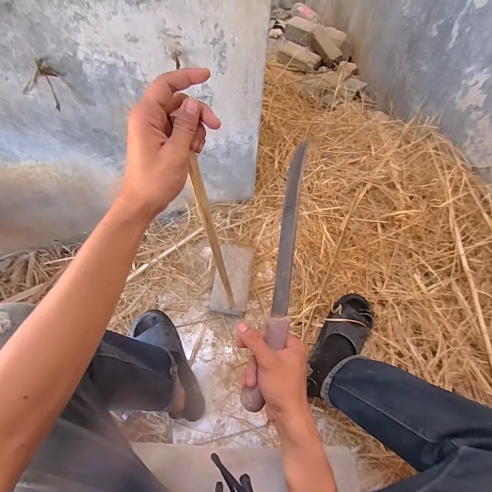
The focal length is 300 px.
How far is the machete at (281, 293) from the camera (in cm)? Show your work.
Opposite edges: (307, 144), (250, 411)
Actual span ≈ 40.3 cm
Span in the image = √((307 − 250)² + (411 − 144)²) = 273 px
Depth = focal length × actual span / span in the image = 300 × 40.3 / 273 = 44.3 cm
